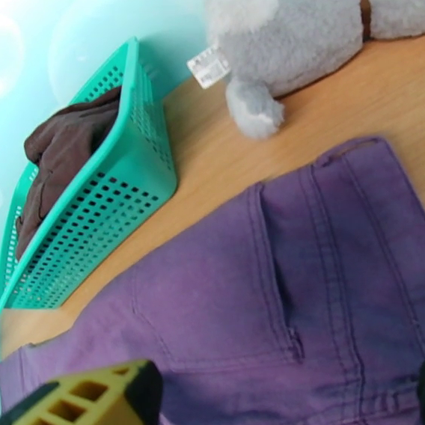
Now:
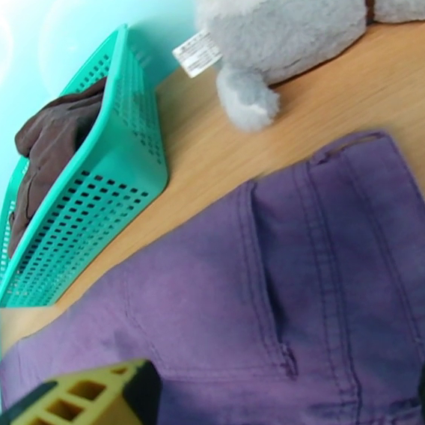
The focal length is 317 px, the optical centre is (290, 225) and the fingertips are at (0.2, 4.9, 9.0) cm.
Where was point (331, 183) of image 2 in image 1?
[334, 183]
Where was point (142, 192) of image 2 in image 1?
[153, 196]
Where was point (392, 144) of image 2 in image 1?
[388, 148]
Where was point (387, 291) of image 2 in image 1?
[386, 278]
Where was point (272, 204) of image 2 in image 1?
[279, 203]
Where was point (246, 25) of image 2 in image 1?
[254, 41]
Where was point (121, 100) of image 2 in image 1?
[134, 108]
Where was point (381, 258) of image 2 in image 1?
[379, 249]
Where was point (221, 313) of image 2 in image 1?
[231, 303]
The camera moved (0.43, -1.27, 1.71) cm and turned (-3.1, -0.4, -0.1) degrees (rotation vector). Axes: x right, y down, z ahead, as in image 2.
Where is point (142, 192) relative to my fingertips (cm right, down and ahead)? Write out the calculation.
Same point in image 1: (153, 196)
Lens distortion: too large to triangulate
Depth ≈ 25.3 cm
Right of the camera ≈ -13.0 cm
Down from the camera ≈ -2.9 cm
Offset = (right, down, depth) - fingertips = (-13.0, -2.9, 25.3) - (0.2, 4.9, 9.0) = (-13.2, -7.8, 16.3) cm
Between the fingers? no
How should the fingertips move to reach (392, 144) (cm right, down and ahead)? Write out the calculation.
Same point in image 1: (388, 148)
Lens distortion: too large to triangulate
Depth ≈ 17.2 cm
Right of the camera ≈ 5.9 cm
Down from the camera ≈ -4.7 cm
Offset = (right, down, depth) - fingertips = (5.9, -4.7, 17.2) - (0.2, 4.9, 9.0) = (5.7, -9.6, 8.2) cm
Between the fingers? no
